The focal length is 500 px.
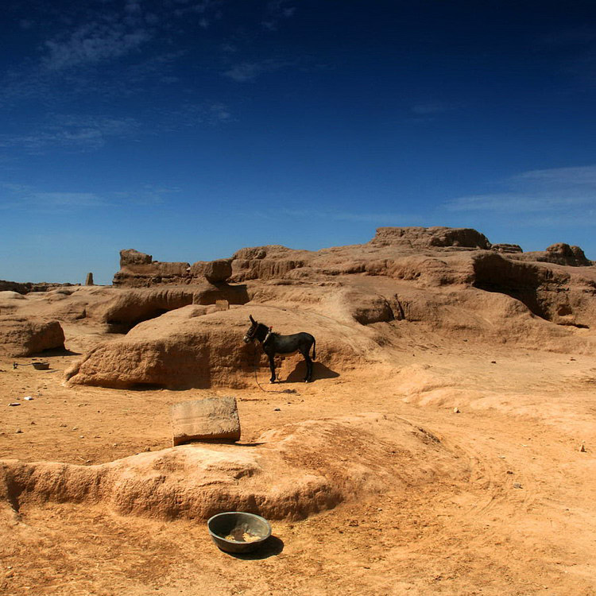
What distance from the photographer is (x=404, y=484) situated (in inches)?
200

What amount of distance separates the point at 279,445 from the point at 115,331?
608 inches

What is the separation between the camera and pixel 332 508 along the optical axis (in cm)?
450

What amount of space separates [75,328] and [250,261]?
7028 mm

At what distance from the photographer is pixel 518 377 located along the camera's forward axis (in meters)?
9.96

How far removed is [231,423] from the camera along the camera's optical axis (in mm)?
5598

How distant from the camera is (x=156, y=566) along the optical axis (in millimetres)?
3465

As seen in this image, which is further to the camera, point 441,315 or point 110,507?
point 441,315

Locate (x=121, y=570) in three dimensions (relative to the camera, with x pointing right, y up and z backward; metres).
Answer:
(-1.20, -1.86, -3.37)

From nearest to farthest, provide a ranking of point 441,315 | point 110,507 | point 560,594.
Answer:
point 560,594 < point 110,507 < point 441,315

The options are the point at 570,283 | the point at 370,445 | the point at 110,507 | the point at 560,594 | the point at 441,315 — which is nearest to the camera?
the point at 560,594

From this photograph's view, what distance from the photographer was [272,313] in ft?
42.0

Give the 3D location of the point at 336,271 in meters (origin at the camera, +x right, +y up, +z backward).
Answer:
(1.34, 0.92, -17.20)

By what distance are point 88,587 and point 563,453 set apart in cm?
568

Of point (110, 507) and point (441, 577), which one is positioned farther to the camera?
point (110, 507)

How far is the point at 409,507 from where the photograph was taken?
4.66 m

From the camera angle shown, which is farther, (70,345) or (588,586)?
(70,345)

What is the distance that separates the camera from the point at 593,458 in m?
6.07

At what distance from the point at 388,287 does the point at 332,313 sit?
2.99 m

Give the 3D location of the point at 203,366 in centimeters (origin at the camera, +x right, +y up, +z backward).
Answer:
(-211, -154, -1109)

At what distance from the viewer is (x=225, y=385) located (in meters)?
11.0

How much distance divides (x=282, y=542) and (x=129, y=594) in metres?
1.26

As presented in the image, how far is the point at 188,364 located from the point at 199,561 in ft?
25.0
